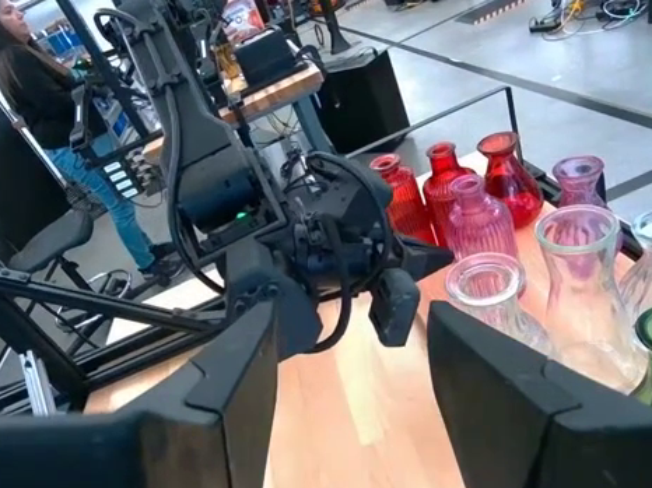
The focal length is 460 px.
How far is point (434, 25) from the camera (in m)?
4.804
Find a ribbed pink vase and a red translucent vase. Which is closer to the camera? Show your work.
Ribbed pink vase: pixel (482, 228), depth ≈ 43.8 cm
Red translucent vase: pixel (509, 182), depth ≈ 49.4 cm
Compare the depths: 43.8 < 49.4
Answer: ribbed pink vase
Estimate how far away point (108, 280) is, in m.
2.859
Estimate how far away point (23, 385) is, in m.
0.716
